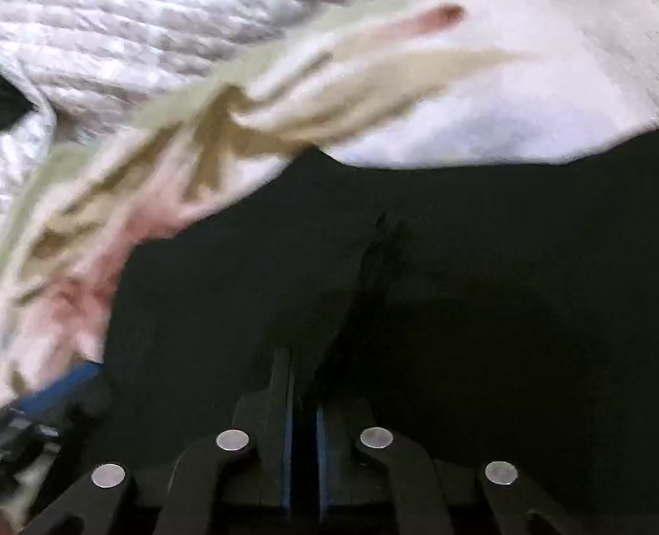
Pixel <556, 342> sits 92mm from the camera.
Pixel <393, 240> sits 133mm from the camera.
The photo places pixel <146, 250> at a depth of 220mm.
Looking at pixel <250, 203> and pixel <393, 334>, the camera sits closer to pixel <393, 334>.
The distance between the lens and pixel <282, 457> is 75mm.
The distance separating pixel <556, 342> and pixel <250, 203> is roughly 148mm.
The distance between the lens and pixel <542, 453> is 81mm.
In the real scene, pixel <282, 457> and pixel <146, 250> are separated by 182mm, point to point.
